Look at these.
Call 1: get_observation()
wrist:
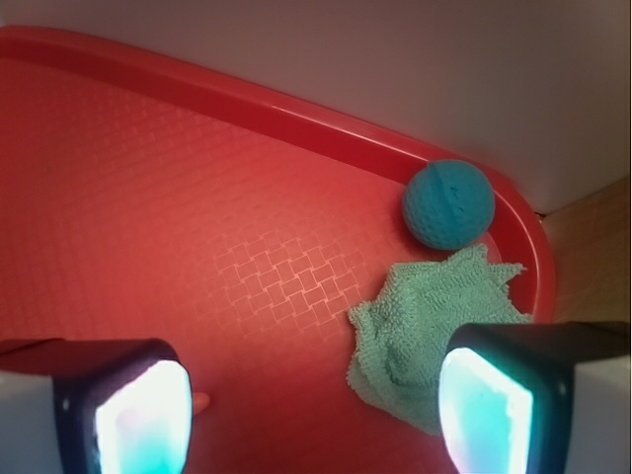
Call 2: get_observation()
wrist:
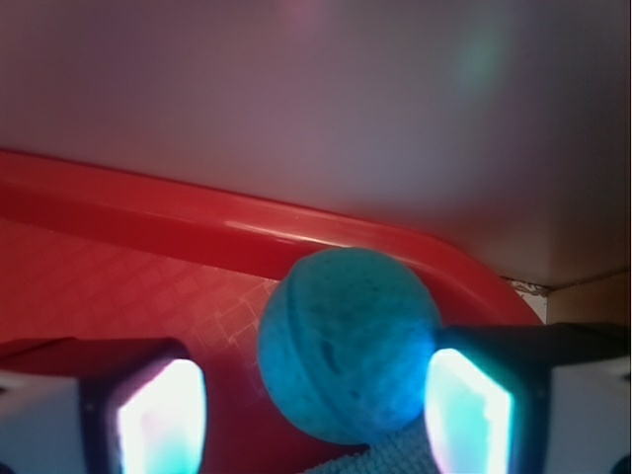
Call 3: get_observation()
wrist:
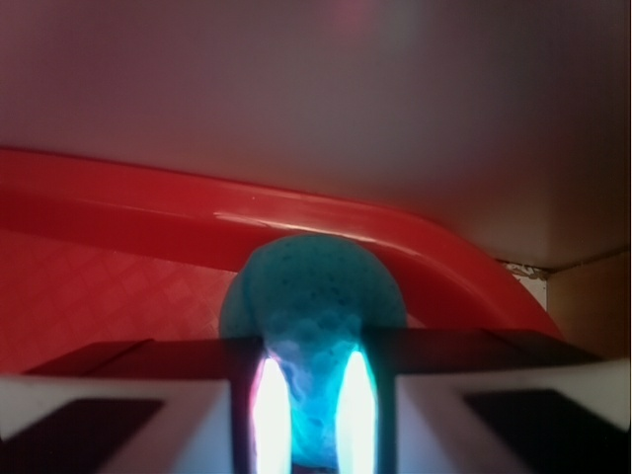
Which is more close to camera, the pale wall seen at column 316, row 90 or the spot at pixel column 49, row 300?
the pale wall seen at column 316, row 90
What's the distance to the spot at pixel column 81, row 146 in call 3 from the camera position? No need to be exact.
3 in
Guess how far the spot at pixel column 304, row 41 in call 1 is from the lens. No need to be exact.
5 in
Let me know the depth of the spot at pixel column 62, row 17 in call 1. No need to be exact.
7 in
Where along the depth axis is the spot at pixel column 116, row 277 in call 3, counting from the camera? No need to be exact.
3 in
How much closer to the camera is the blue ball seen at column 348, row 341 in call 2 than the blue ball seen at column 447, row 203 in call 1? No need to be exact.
3 in
